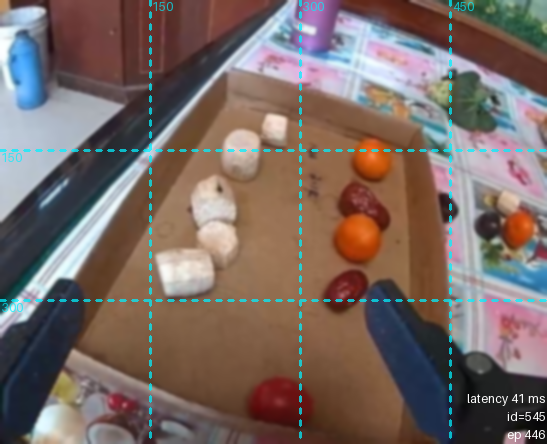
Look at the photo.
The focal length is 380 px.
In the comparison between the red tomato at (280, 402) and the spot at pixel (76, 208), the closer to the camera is the red tomato at (280, 402).
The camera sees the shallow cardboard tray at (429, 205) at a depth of 11 in.
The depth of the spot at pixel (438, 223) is 11 in.
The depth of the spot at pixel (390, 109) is 18 in.
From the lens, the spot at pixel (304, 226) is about 11 in away.
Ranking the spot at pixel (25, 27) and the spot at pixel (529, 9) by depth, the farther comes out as the spot at pixel (25, 27).
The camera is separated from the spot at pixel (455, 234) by 13 in.
